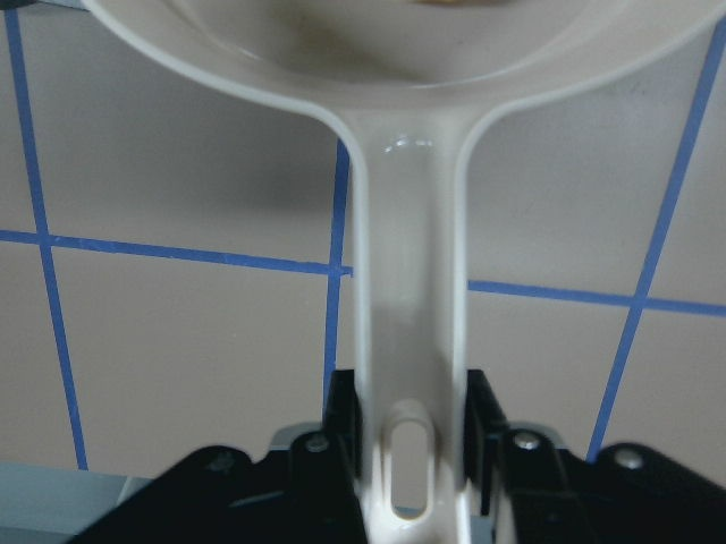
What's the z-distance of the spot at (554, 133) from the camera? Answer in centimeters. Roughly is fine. The camera is 37 cm from the spot at (554, 133).
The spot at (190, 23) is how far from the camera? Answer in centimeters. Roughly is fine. Its depth is about 19 cm.
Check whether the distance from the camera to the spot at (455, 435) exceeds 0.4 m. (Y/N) N
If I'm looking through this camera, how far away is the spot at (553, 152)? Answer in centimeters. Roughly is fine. Somewhere near 37 cm.
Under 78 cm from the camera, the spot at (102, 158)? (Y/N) Y
